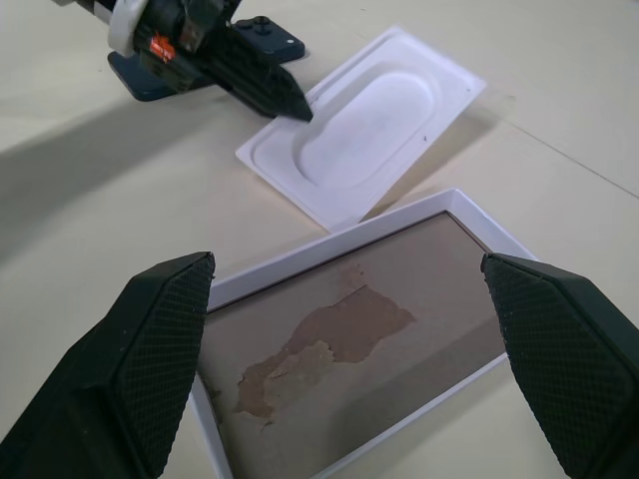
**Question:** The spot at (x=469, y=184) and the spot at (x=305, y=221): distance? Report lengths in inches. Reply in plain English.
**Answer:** Just about 4.1 in.

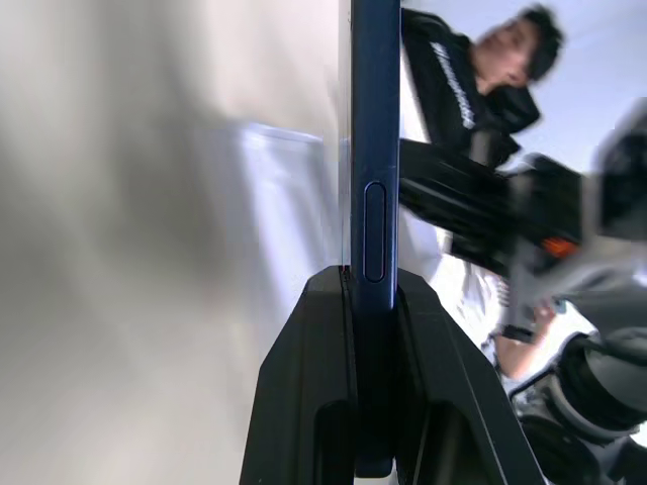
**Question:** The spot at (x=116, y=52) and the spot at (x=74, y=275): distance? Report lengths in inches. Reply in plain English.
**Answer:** Just about 3.2 in.

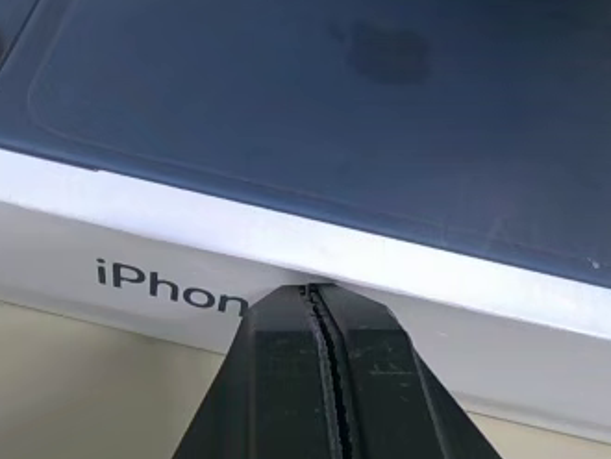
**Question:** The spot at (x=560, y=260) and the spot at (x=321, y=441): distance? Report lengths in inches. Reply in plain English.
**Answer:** Just about 2.2 in.

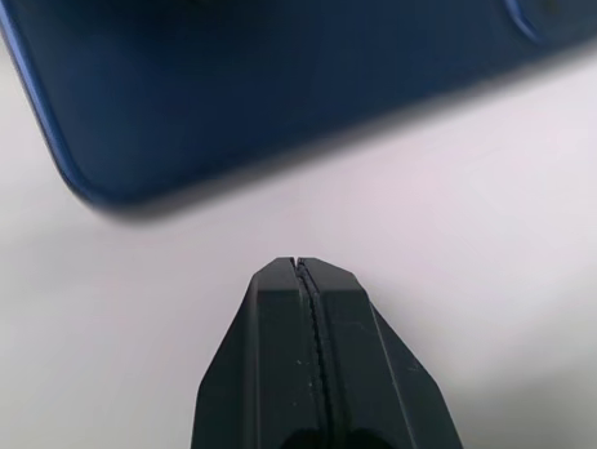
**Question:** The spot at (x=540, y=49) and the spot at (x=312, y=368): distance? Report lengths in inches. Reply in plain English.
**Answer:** Just about 4.3 in.

